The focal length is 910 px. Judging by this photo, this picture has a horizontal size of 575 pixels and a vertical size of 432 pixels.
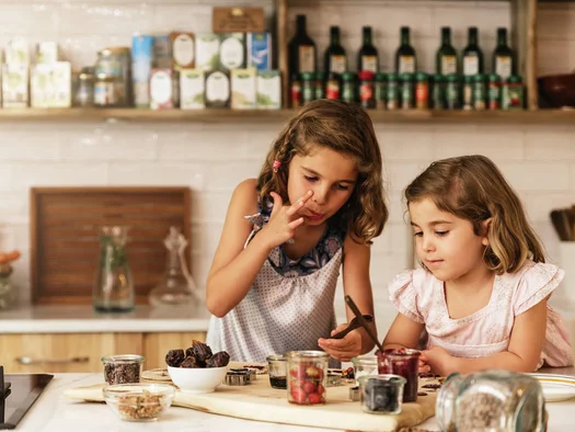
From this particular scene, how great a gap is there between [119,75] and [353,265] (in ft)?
5.20

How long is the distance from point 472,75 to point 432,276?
1.67 metres

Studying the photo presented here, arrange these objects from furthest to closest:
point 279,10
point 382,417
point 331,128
point 279,10
point 331,128
point 382,417

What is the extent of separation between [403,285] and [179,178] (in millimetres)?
1725

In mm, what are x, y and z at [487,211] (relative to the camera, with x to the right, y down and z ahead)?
(471, -12, 2153)

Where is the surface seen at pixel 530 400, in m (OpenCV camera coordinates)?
(0.34, 0.26, 1.28)

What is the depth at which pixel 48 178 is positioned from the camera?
12.3ft

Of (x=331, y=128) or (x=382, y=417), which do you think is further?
(x=331, y=128)

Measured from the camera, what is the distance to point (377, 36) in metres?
3.84

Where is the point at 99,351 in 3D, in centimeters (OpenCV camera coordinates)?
(-67, 48, 322)

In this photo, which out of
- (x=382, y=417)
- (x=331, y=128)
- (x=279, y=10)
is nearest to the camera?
(x=382, y=417)

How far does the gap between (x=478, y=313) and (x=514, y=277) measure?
0.38ft

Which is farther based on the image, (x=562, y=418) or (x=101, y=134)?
(x=101, y=134)

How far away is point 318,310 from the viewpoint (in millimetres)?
2472

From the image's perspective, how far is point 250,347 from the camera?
2.48m

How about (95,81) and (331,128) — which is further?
(95,81)

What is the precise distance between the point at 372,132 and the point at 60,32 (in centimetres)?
192

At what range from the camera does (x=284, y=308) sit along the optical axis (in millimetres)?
2445

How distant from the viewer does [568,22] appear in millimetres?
3913

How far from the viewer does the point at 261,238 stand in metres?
2.20

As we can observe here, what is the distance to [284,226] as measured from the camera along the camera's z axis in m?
2.16

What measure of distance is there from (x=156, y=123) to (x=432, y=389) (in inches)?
90.8

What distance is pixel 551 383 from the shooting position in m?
1.81
